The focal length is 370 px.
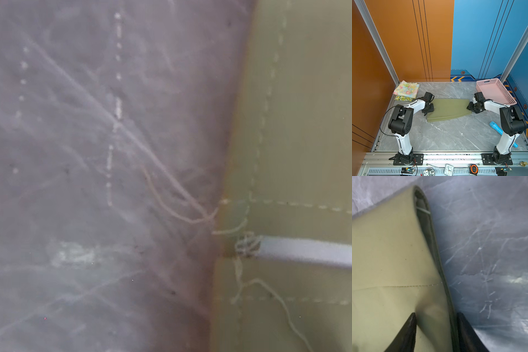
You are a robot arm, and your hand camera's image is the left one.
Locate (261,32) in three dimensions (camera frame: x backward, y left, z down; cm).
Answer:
(-8.2, -1.9, -3.0)

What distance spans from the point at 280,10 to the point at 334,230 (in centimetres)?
5.0

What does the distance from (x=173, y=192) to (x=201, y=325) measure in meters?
0.033

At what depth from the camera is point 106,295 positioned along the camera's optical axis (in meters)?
0.097

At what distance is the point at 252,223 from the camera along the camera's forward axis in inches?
3.49

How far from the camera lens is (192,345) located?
9.6 centimetres

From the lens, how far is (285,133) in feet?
0.276

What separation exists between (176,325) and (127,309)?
0.013 metres

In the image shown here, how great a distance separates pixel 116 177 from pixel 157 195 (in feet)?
0.033

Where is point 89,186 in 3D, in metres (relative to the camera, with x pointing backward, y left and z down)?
(-0.095, 0.019, 0.002)

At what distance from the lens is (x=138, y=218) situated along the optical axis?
0.094 metres

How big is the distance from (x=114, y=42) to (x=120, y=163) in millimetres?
25

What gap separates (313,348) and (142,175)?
0.059m

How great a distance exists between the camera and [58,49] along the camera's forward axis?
0.092 metres

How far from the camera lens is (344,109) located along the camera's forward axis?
0.259 ft

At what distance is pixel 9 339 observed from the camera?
0.334 ft

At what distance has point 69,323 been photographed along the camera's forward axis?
0.326 feet

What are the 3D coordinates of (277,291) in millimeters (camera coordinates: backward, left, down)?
(-89, -25, 27)
